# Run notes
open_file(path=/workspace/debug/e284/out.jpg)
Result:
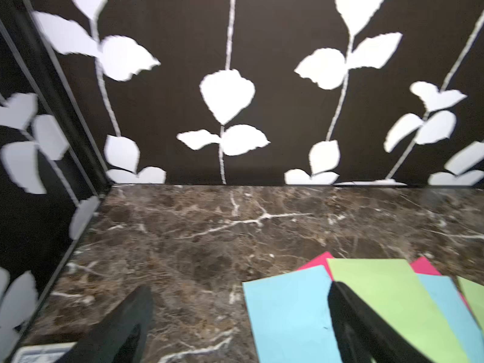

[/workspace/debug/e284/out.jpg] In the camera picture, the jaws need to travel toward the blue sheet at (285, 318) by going down.
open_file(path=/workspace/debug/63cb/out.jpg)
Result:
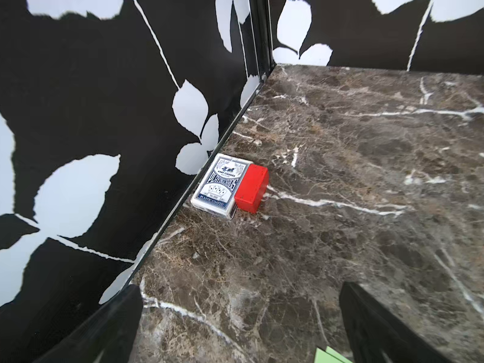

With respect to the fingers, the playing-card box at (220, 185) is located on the left.
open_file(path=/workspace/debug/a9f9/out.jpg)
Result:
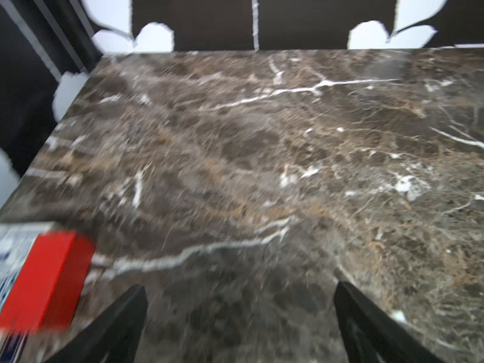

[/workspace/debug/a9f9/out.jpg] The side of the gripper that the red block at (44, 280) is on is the left.
